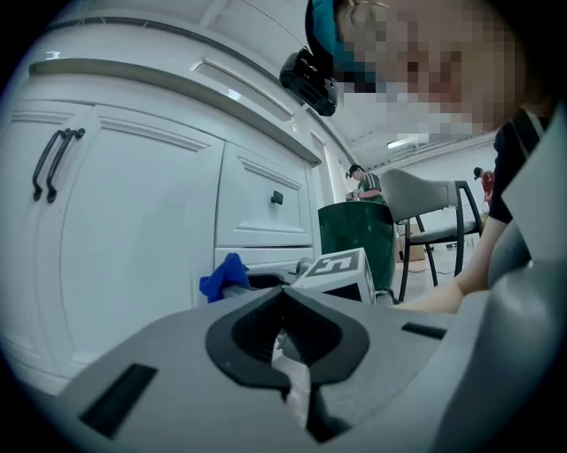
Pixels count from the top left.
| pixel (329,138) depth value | 250.1 centimetres |
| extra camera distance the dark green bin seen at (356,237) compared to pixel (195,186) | 59.1 centimetres |
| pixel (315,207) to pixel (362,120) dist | 321.0 centimetres |
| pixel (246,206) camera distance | 28.0 centimetres |
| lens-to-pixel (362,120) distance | 219.1 centimetres |
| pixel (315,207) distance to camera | 46.9 centimetres |
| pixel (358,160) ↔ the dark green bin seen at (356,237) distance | 341.9 centimetres |
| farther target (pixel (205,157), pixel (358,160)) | pixel (358,160) |
